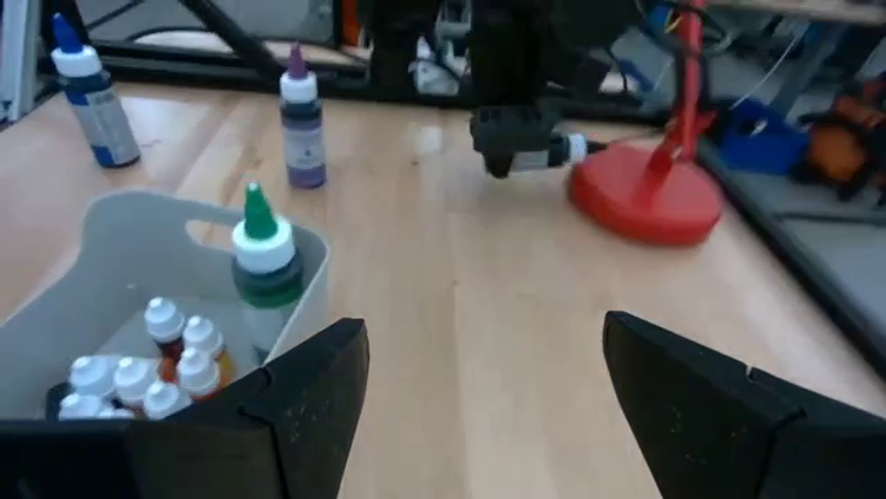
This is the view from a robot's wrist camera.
hand lateral shift for the tray at (139,228) (centimeters) = 18.8 left
the tray at (139,228) z distance from camera (centimeters) = 25.6
